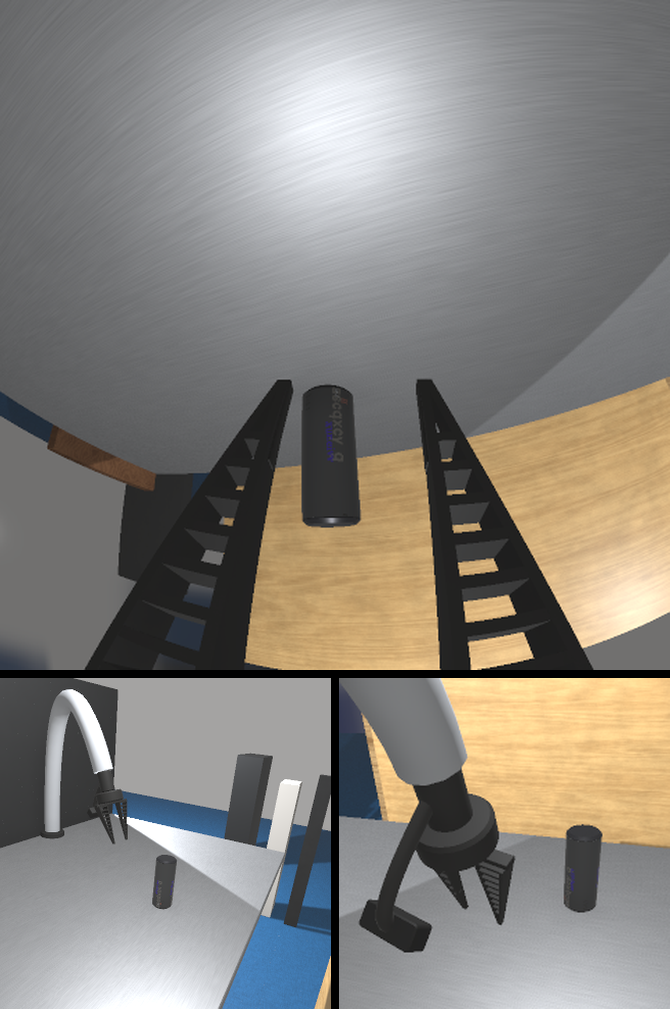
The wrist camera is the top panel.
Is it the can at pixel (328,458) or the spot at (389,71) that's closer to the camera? the spot at (389,71)
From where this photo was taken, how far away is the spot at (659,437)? 52.4 cm
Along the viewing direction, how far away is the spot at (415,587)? 59.6 cm
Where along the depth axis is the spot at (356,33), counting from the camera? 10.5 cm
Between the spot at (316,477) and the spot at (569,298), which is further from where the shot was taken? the spot at (316,477)
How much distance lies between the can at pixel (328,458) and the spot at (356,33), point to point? 29.9 cm
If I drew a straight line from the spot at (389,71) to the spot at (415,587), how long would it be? 83.1 cm
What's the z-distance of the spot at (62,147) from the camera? 13.3 cm
